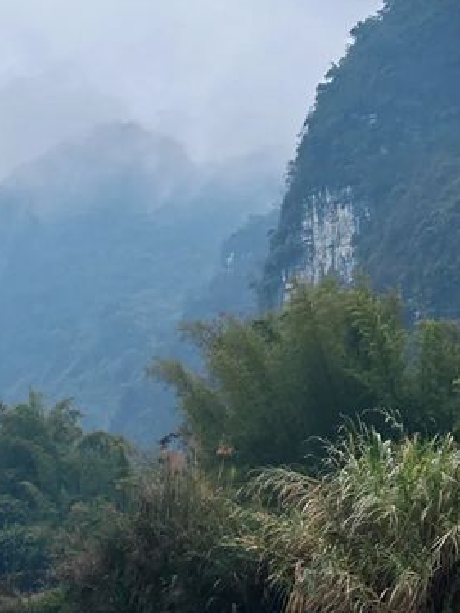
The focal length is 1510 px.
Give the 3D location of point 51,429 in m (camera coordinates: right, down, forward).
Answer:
(-6.59, 4.55, 55.71)

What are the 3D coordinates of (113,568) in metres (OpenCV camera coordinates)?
(-2.12, 4.78, 27.49)

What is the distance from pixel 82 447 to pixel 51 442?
160 centimetres

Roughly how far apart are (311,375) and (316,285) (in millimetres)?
2862

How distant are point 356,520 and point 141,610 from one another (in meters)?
7.75

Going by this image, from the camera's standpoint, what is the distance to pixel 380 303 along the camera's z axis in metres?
30.8

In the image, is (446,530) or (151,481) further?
(151,481)

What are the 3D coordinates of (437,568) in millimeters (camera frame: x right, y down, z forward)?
(2675, 3378, 19586)

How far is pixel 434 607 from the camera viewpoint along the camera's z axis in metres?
19.8

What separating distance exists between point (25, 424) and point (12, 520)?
533 cm

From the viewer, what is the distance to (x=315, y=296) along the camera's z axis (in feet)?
100

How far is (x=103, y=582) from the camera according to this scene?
27.5 metres

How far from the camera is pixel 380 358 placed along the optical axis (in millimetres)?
29553

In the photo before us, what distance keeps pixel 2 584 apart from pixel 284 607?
1252 centimetres

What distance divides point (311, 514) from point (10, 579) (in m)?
16.0

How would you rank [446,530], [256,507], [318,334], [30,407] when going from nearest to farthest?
1. [446,530]
2. [256,507]
3. [318,334]
4. [30,407]

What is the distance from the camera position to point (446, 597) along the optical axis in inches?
780

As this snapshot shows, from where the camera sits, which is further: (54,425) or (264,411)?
(54,425)

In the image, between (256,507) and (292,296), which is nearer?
(256,507)

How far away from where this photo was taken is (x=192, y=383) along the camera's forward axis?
34.0 m

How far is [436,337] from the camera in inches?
1162

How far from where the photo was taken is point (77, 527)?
111 ft

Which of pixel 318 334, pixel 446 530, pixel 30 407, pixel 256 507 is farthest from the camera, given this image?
pixel 30 407
